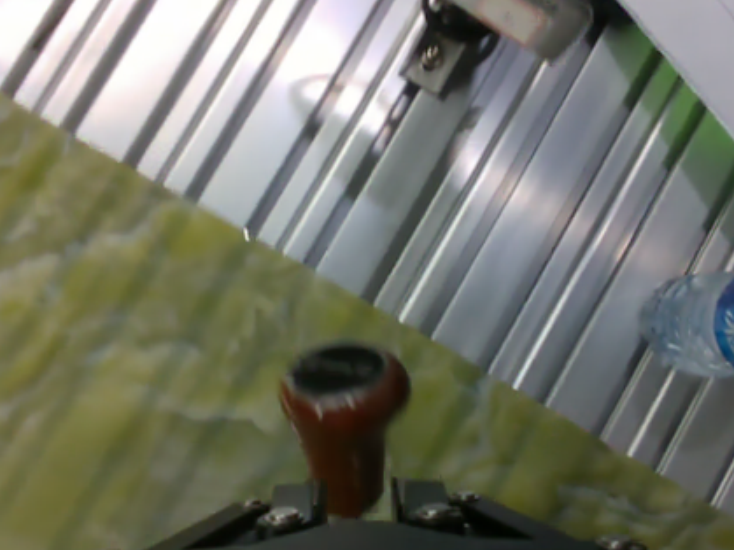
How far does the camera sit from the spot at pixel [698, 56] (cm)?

43.8cm

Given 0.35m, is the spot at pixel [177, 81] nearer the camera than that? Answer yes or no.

no

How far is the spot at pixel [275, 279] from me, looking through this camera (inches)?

18.1in

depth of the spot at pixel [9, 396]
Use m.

0.447m

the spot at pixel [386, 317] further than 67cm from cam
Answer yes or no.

no

